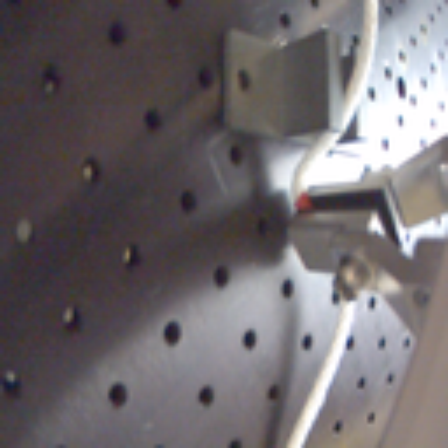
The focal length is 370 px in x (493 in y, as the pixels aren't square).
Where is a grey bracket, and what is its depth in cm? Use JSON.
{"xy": [295, 89], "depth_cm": 13.8}
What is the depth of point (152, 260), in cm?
11.8
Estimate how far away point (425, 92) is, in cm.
23.2
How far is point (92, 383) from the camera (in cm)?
10.6
